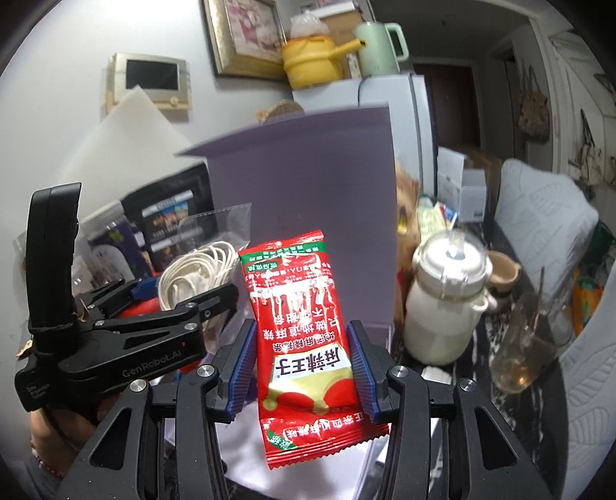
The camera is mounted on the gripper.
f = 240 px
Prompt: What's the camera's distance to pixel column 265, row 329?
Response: about 114 mm

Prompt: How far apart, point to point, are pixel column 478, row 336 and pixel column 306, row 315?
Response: about 313 mm

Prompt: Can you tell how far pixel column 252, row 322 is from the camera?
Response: about 117 mm

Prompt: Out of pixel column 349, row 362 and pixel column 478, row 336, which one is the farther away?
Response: pixel column 478, row 336

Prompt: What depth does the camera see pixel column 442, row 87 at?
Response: about 2237 mm

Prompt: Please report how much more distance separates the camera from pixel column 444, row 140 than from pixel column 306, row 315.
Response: about 2572 mm

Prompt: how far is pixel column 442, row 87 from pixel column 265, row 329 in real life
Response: about 3863 mm

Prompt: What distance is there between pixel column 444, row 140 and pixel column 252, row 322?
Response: about 3784 mm

